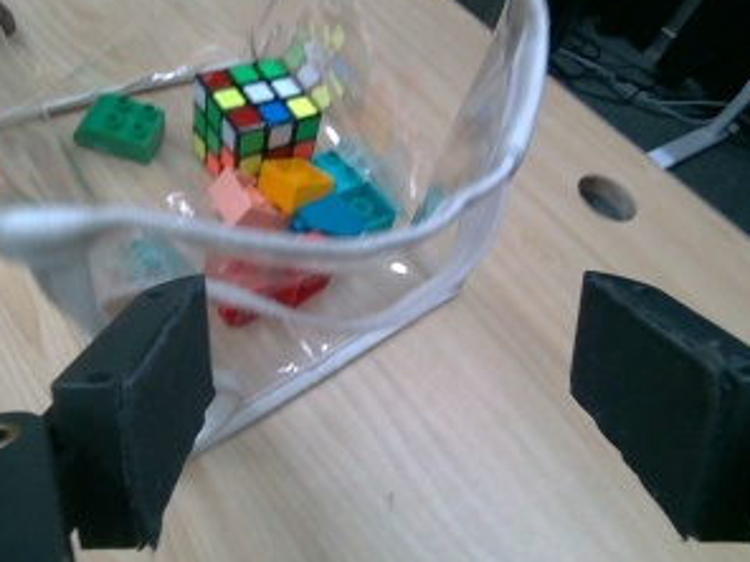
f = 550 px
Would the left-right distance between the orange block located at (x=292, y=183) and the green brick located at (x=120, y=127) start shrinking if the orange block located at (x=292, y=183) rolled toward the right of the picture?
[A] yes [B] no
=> B
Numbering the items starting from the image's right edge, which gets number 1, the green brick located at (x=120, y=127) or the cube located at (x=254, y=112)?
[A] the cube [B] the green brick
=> A
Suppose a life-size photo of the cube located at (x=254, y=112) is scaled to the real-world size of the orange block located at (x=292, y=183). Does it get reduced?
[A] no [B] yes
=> B
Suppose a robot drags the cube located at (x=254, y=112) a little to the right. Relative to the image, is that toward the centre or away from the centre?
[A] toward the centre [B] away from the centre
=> A
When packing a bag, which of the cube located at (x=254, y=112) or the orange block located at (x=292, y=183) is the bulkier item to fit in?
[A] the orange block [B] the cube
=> B
